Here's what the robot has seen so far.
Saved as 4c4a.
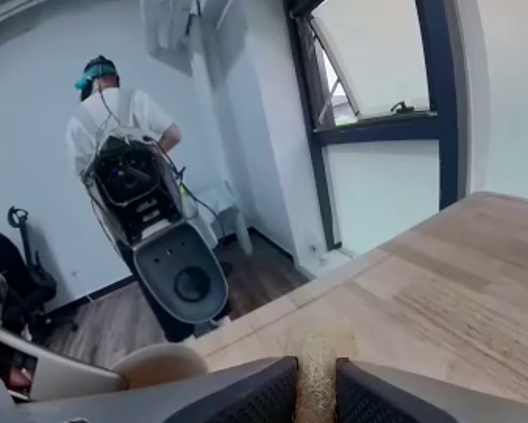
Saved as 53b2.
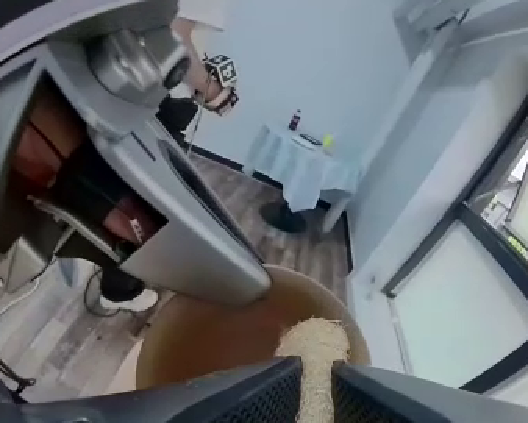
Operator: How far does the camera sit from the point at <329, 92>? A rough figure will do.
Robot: 191 cm
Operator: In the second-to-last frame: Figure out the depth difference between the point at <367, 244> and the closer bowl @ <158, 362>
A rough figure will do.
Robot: 117 cm
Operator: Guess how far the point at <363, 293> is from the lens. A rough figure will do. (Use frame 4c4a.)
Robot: 23 cm
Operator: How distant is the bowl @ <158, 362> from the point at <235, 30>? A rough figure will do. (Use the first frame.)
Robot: 180 cm
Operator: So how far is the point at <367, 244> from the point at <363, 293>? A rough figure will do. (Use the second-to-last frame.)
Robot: 122 cm
